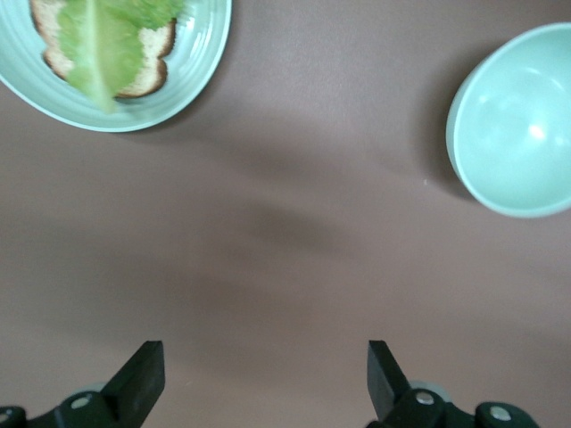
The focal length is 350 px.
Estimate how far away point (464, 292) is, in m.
0.356
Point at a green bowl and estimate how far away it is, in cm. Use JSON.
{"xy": [522, 125], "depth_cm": 28.8}
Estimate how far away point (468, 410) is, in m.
0.408
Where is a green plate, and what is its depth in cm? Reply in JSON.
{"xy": [197, 81], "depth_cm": 27.1}
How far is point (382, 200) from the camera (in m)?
0.323
